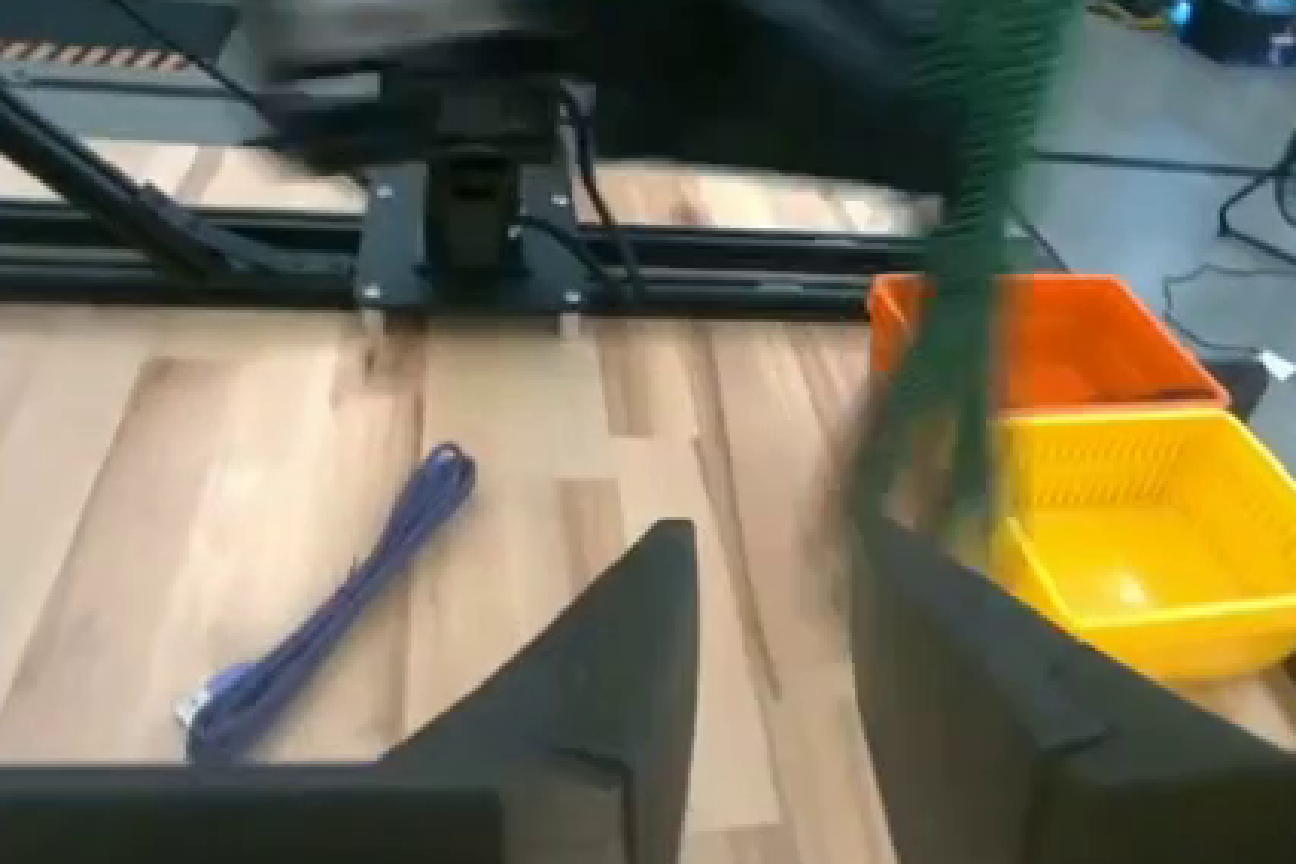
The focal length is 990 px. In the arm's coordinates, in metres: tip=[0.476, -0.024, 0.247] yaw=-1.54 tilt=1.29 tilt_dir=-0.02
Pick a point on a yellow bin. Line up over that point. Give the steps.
Yellow bin: pixel (1188, 546)
Where the gripper would land: below the picture
Gap right in the picture ≈ 0.272 m
Gap up in the picture ≈ 0.260 m
Picture right, in the arm's axes = (cos(yaw), sin(yaw)) = (cos(-1.54), sin(-1.54)) = (0.031, -1.000)
Picture up, in the arm's axes = (-sin(yaw), cos(yaw)) = (1.000, 0.031)
Move = gap right × picture right + gap up × picture up = 0.272 × (0.031, -1.000) + 0.260 × (1.000, 0.031) = (0.268, -0.264) m
Target = tip + move = (0.476, -0.024) + (0.268, -0.264) = (0.744, -0.288) m
Distance to move = √(0.268² + (-0.264)²) = 0.376 m
Already lined up (within 0.02 m)? 0.376 ≥ 0.02, so no
